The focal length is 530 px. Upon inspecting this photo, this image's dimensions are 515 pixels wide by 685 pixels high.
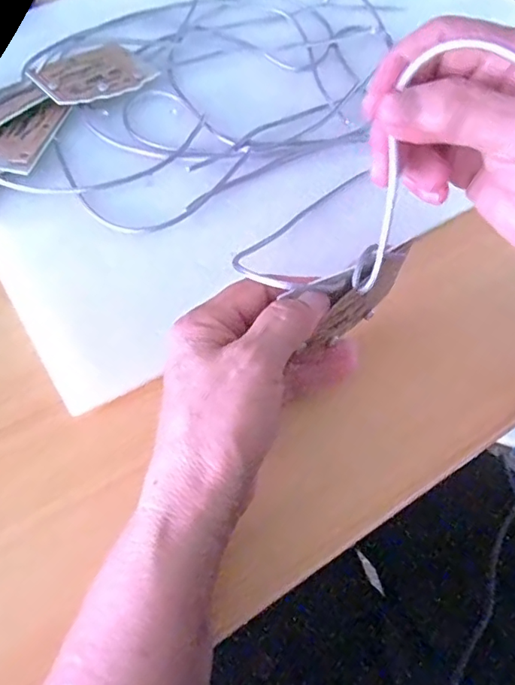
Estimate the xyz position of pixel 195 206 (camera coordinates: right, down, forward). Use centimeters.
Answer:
(-4.1, -9.0, 34.9)

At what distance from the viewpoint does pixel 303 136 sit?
1.247 feet

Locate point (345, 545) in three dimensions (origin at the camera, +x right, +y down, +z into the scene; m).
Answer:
(0.045, 0.103, 0.268)

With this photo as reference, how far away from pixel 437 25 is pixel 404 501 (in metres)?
0.22

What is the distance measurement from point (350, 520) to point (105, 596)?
131 millimetres

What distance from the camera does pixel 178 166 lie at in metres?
0.37

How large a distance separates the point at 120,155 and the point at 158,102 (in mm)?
58

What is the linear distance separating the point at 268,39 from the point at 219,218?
203 millimetres

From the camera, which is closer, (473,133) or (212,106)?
(473,133)

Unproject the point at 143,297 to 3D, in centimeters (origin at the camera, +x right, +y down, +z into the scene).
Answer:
(-6.8, -2.7, 31.3)

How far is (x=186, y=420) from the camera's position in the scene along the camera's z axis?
0.695ft

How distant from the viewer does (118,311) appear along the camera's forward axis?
0.30 m

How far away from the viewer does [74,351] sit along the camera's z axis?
0.29 m

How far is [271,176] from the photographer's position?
1.196 ft

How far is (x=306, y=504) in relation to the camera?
0.28m

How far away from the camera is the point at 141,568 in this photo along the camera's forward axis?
0.639ft

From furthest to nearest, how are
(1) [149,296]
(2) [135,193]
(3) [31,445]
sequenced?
(2) [135,193] > (1) [149,296] > (3) [31,445]

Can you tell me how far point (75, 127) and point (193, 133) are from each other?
0.276 ft

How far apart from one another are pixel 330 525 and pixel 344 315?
11.0 centimetres

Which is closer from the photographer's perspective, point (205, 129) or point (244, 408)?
point (244, 408)

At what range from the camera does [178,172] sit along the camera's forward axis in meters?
0.36

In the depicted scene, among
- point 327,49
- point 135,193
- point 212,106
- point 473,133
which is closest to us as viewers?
point 473,133

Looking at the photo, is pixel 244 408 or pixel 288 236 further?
pixel 288 236
